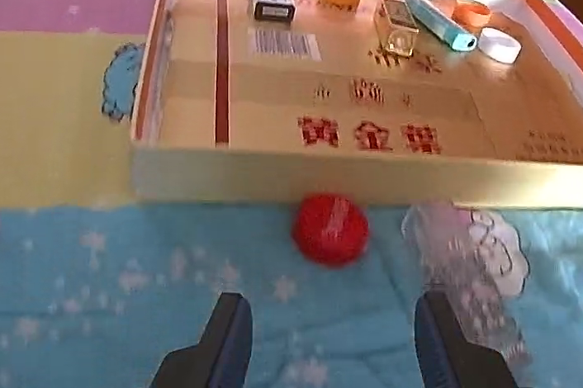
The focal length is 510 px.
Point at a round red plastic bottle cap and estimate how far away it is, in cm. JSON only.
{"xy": [330, 229], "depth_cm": 19.6}
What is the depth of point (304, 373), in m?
0.166
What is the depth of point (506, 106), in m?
0.306
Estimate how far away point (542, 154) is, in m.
0.285
